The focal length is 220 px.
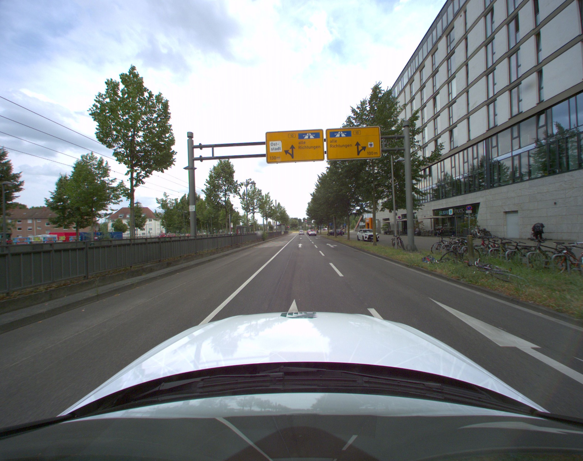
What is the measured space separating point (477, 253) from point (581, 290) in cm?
460

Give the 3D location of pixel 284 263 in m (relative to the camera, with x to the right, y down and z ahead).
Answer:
(-0.52, 1.55, 9.90)

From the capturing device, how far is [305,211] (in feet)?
216

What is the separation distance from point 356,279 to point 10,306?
7479mm

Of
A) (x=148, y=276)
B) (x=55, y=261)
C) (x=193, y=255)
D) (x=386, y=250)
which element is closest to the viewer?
(x=55, y=261)

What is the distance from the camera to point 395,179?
17864 millimetres

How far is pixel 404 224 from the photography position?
41.2 m

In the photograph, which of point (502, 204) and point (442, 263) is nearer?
point (442, 263)

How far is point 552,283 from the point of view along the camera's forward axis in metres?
4.93

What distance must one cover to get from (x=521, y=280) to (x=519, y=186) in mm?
19888

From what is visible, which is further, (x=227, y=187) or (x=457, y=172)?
(x=457, y=172)

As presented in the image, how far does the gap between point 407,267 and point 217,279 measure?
7.23 metres

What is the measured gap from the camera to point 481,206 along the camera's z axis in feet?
74.6

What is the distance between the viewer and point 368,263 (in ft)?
32.6

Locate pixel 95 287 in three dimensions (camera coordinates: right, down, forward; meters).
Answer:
(-5.10, 1.45, 5.55)

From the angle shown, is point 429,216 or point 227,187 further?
point 429,216

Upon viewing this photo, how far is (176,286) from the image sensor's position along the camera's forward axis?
6090mm

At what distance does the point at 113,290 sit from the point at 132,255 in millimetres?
1824

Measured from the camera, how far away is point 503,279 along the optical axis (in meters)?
5.44

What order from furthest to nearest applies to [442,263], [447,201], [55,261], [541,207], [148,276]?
[447,201], [541,207], [442,263], [148,276], [55,261]

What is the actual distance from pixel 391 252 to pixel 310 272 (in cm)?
676

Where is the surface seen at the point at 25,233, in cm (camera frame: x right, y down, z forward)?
(-9765, 169, 7902)

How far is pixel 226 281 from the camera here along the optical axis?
6.65 meters
